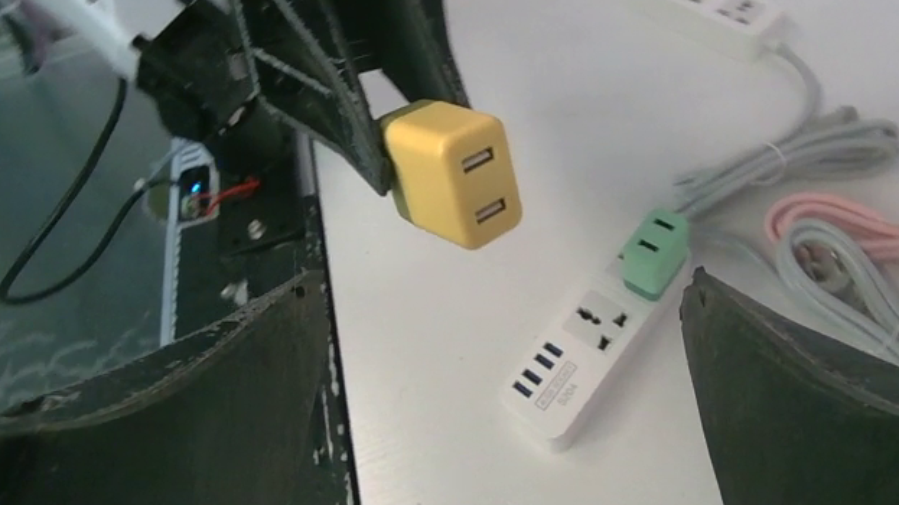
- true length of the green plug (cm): 5.7
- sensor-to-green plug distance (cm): 37.2
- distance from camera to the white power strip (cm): 38.3
